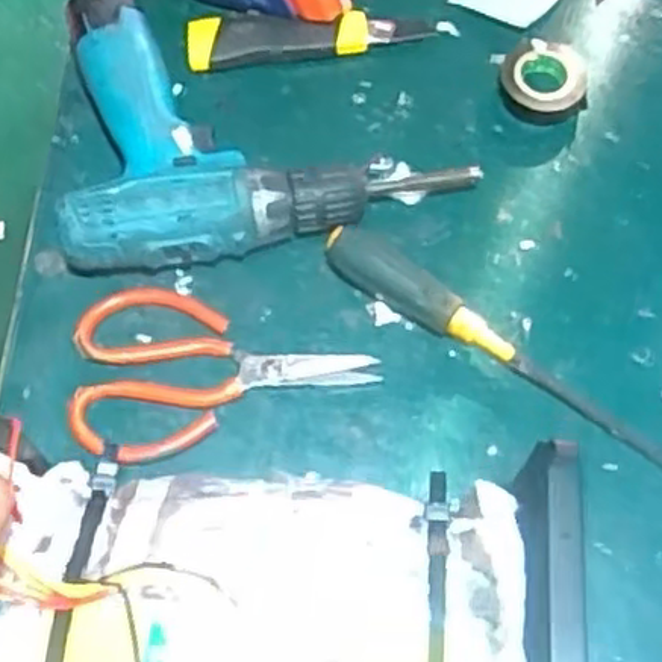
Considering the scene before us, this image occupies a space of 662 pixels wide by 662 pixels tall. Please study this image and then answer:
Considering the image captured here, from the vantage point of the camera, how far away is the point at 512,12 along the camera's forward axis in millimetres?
717

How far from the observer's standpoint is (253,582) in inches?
17.27

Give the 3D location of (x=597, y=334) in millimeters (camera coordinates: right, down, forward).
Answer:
(168, 2, 601)

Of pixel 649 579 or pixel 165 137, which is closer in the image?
pixel 649 579

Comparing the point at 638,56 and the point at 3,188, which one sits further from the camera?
the point at 3,188

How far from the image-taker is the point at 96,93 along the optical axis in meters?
0.632

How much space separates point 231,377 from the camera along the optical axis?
590 mm

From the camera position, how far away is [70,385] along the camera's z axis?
589mm

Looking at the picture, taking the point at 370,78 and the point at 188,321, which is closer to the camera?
the point at 188,321

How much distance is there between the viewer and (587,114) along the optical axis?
66.2 cm

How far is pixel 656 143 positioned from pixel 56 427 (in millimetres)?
441

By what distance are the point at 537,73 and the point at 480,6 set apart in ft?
0.290

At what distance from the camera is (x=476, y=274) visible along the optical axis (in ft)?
2.049

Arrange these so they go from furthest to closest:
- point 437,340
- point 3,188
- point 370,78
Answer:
point 3,188 > point 370,78 > point 437,340

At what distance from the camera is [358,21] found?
681 mm

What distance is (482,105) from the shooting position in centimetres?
67.4

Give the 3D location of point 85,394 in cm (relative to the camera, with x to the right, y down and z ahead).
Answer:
(-14.6, 3.8, 58.3)

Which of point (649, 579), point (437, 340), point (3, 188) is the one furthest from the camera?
point (3, 188)

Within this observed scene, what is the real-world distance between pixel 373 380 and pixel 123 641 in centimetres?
23.3

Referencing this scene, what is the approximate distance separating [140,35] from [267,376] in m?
0.239

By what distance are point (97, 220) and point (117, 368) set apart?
8.9 cm

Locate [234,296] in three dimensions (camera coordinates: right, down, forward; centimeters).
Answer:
(-6.1, -2.2, 60.9)

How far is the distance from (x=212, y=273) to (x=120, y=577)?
0.780 feet
